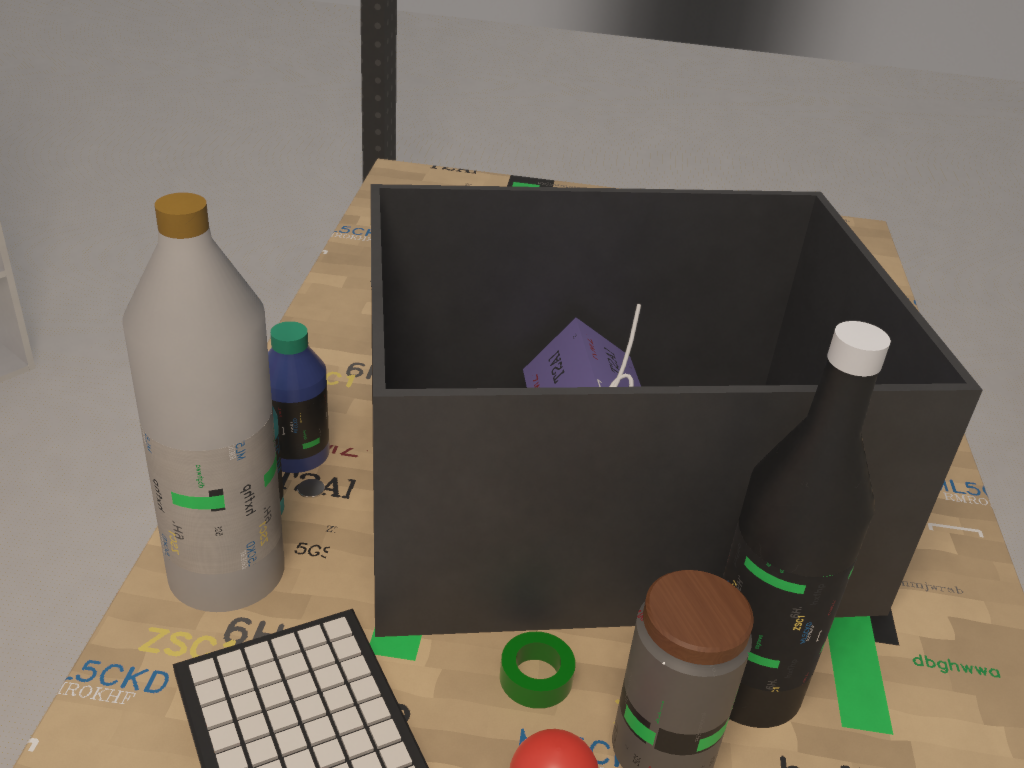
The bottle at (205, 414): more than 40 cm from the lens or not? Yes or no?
yes
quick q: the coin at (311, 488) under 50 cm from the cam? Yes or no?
no
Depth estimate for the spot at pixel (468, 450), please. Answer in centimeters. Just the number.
66.0
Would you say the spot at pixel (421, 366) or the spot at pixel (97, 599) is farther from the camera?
spot at pixel (97, 599)
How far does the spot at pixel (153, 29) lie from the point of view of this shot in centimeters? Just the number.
454.1
